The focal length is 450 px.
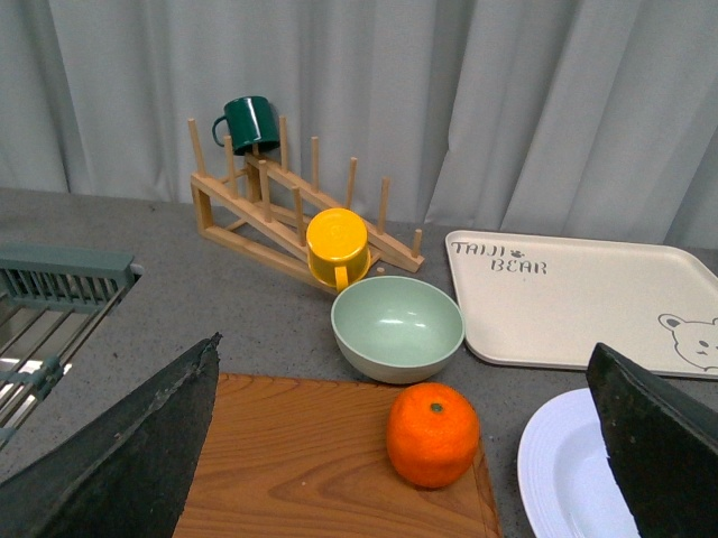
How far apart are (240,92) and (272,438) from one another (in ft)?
1.658

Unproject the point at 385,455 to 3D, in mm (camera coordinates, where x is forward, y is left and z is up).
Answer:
(385, -23, -155)

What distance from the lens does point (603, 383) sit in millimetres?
93

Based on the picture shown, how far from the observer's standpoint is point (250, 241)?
649 millimetres

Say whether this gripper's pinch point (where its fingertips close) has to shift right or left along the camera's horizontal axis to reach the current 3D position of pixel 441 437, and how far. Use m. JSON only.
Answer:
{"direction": "right", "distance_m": 0.050}

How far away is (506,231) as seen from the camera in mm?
733

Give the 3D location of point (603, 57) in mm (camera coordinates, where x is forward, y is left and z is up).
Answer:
(572, -315, 282)

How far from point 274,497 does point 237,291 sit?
0.289 m

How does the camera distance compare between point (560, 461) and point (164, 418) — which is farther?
point (560, 461)

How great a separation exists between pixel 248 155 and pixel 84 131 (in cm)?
26.5

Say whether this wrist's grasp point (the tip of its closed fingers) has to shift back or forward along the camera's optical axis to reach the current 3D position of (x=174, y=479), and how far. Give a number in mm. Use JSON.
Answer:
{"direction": "back", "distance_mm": 21}

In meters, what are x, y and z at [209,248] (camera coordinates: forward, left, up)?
(0.660, 0.220, 0.041)

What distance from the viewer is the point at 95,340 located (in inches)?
19.52

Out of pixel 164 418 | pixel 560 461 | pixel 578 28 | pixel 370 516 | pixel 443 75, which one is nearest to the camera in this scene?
pixel 164 418

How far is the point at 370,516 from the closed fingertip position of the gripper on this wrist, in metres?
0.293

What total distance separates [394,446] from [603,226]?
56.8 centimetres

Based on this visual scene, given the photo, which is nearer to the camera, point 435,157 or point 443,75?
point 443,75

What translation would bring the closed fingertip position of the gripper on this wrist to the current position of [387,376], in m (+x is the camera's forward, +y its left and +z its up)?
(0.322, -0.017, -0.076)

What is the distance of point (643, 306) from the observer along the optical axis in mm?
601

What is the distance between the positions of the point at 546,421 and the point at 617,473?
0.344m

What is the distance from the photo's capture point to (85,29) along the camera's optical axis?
608mm

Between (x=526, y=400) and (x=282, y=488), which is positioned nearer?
(x=282, y=488)

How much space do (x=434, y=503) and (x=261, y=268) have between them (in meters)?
0.383

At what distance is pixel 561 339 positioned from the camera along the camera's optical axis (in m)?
0.534

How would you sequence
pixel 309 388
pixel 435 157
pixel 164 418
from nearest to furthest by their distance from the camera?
pixel 164 418
pixel 309 388
pixel 435 157

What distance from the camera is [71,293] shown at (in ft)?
2.085

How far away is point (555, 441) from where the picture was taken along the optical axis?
0.387 meters
